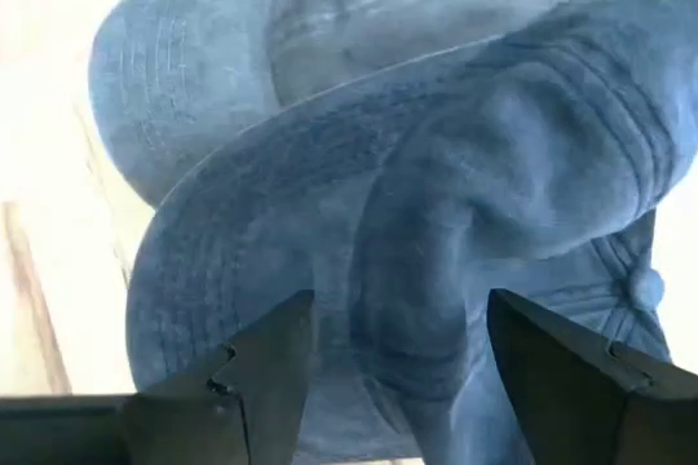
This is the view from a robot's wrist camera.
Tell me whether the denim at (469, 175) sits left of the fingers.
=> no
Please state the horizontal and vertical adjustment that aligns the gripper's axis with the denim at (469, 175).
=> 14 millimetres right, 33 millimetres up
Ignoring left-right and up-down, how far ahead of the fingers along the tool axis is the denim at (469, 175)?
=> 5 millimetres
